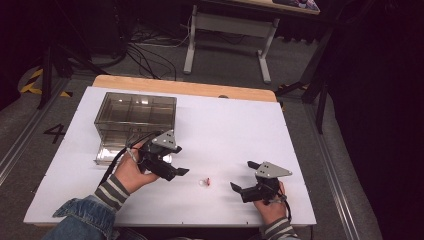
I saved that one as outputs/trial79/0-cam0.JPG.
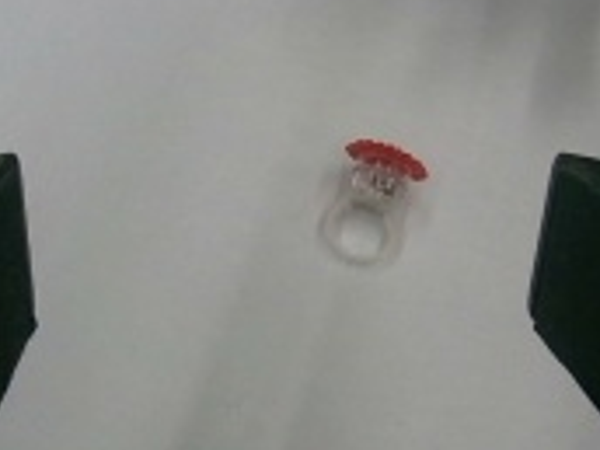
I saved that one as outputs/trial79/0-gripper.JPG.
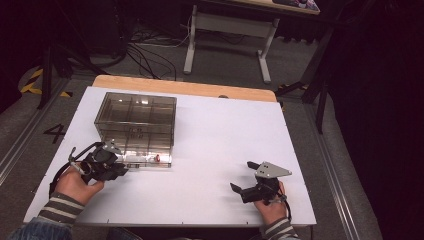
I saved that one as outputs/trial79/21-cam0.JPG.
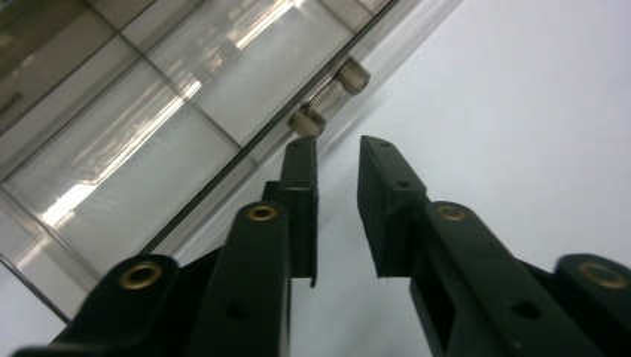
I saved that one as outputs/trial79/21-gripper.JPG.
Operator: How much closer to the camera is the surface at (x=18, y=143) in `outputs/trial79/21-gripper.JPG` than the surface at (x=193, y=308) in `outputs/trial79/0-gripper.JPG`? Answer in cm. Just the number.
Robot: 7.8
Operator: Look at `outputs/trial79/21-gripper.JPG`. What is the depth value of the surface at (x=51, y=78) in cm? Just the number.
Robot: 12.8
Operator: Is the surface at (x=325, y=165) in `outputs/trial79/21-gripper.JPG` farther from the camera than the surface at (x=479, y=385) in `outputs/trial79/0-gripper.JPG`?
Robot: No
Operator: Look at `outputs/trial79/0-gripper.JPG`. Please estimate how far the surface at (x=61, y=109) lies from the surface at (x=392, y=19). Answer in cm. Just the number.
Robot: 11.7
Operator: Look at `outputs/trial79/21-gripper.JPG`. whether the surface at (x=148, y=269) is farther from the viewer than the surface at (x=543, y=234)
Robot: No
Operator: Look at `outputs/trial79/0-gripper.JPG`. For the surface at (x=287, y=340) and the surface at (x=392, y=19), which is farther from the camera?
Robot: surface at (x=392, y=19)
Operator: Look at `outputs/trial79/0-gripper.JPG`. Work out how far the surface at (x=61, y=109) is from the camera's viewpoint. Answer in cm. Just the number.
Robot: 23.0
